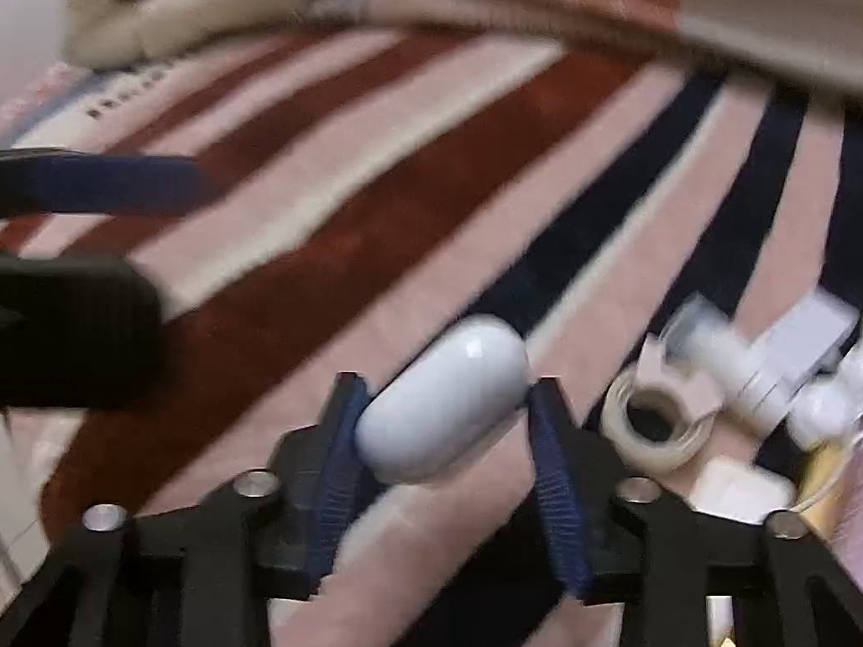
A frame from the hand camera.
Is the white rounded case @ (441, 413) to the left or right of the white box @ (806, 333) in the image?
Left
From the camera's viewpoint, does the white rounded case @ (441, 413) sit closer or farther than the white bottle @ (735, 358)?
Closer
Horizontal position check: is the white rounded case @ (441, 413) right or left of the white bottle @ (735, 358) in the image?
Left
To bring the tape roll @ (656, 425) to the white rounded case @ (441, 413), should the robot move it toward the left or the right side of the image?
Left
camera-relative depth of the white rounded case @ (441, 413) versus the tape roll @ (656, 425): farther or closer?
Closer
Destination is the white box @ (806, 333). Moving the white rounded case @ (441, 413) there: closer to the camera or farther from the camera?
Farther
